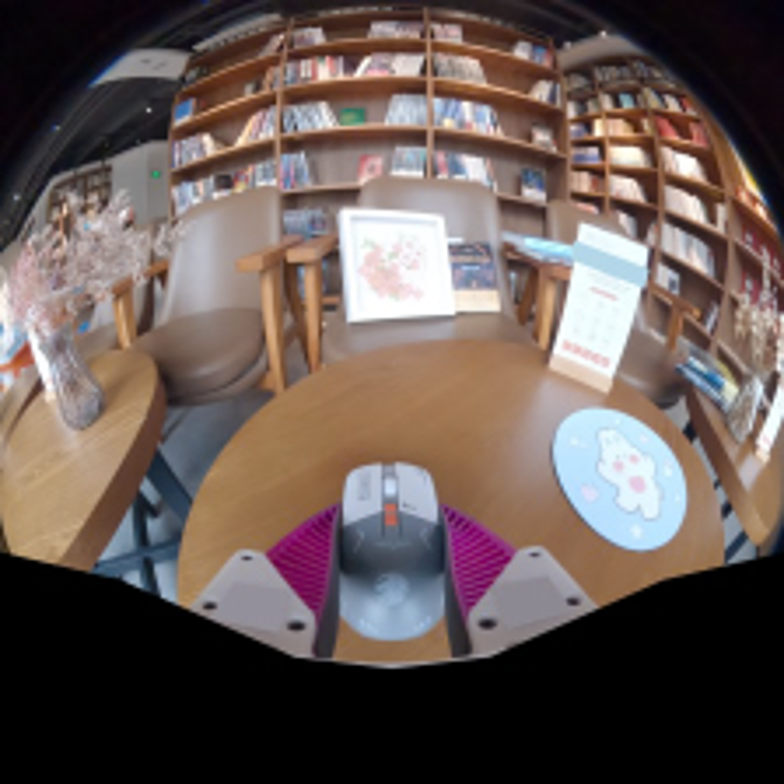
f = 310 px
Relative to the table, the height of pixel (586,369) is 1.8cm.
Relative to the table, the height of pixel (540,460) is 0.0cm.
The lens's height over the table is 21.1cm.
